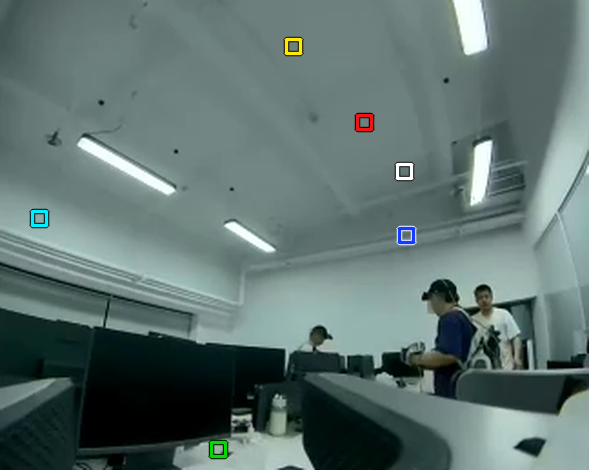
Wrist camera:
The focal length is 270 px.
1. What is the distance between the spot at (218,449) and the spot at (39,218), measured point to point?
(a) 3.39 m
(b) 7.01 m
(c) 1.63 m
(a) 3.39 m
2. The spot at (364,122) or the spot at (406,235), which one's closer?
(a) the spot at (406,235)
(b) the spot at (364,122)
(b) the spot at (364,122)
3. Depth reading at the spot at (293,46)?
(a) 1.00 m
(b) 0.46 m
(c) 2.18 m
(c) 2.18 m
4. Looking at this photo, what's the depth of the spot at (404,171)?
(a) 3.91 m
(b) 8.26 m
(a) 3.91 m
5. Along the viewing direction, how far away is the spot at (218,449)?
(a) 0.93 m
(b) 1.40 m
(a) 0.93 m
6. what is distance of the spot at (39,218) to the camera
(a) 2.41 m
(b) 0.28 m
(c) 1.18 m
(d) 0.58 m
(a) 2.41 m
